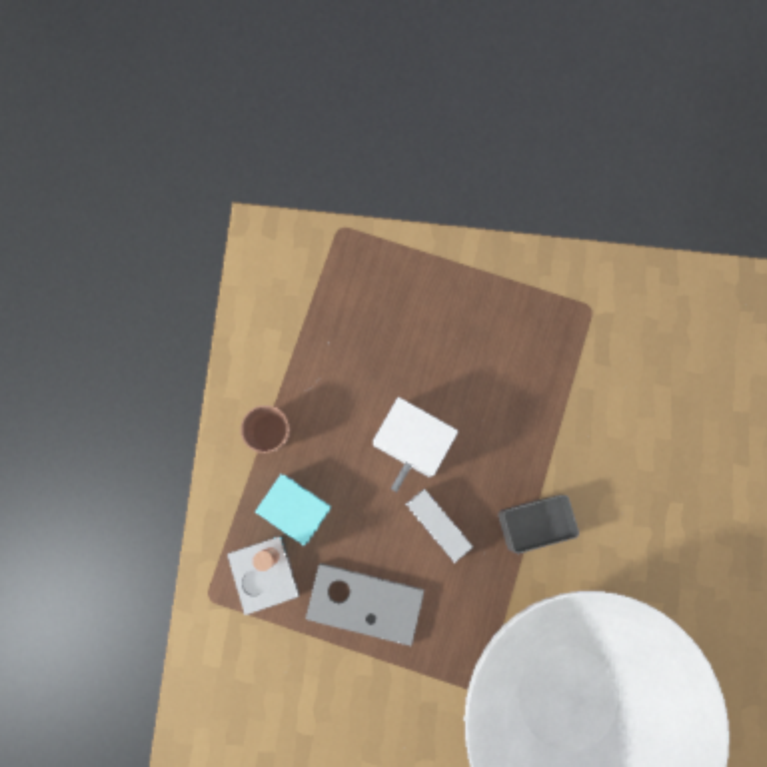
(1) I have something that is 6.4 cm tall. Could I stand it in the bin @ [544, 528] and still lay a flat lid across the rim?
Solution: No
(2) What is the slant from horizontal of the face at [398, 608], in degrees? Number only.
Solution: 0
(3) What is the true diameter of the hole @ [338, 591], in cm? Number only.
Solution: 2.6
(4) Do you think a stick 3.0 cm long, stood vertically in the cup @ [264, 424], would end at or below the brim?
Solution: Yes
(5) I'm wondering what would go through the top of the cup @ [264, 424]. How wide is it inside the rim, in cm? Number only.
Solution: 4.9
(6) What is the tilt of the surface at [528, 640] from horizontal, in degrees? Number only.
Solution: 43
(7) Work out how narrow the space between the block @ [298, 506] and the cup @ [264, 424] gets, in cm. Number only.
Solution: 2.7
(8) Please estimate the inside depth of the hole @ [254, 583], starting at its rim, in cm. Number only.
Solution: 0.9
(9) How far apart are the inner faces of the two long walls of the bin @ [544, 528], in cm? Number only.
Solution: 4.6
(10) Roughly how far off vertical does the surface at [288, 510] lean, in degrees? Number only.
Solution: 90
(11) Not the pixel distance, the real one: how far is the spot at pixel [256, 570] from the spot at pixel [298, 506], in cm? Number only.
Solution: 8.5
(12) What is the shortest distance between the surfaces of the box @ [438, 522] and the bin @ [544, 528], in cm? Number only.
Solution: 4.1
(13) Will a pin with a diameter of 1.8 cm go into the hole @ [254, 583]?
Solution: Yes
